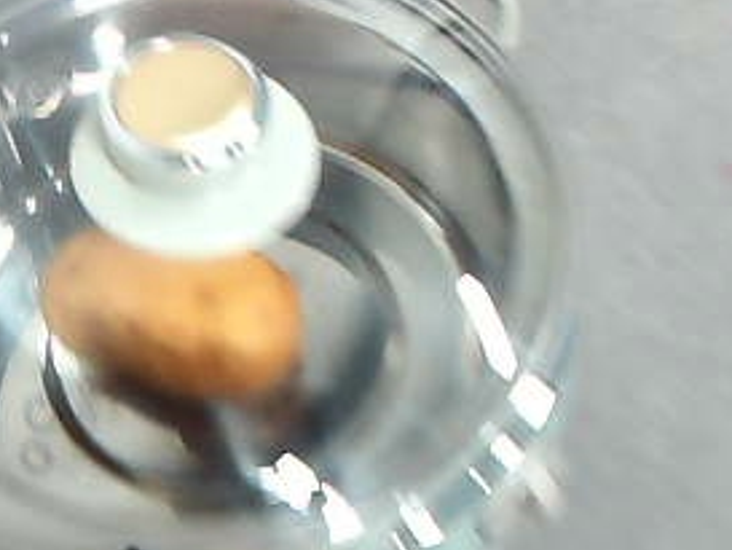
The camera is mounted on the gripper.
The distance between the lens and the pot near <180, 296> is 41 cm.
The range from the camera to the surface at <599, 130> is 58 cm.
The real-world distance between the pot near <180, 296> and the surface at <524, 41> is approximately 27 cm.
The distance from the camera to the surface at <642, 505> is 49 cm.
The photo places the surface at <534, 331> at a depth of 38 cm.
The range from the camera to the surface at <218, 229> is 36 cm.
